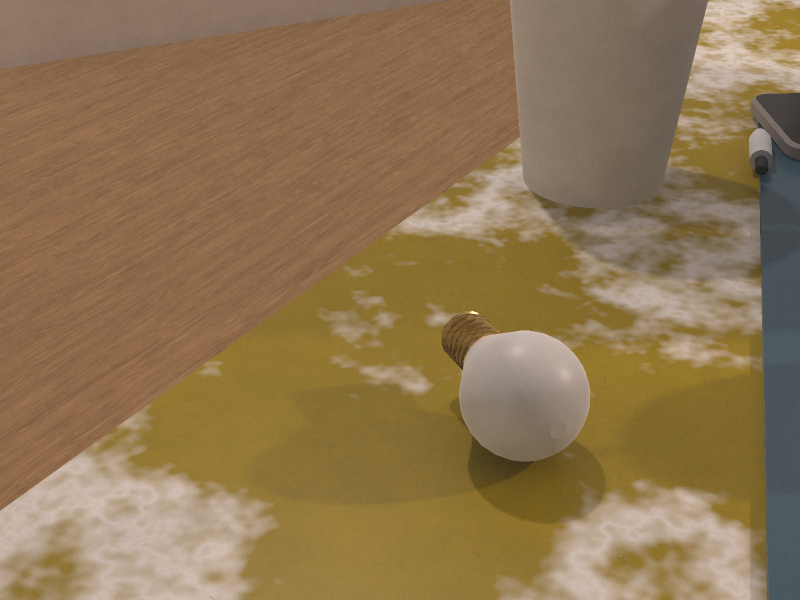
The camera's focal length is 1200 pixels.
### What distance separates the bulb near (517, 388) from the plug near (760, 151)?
0.250 m

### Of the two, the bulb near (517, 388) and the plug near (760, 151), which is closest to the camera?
the bulb

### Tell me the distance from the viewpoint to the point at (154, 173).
2.645 m

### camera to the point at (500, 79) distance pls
3.171 m

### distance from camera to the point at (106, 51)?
3.372 m

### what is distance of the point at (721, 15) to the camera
0.747 m

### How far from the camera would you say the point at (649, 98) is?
0.479 m

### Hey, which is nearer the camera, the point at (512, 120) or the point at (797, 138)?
the point at (797, 138)

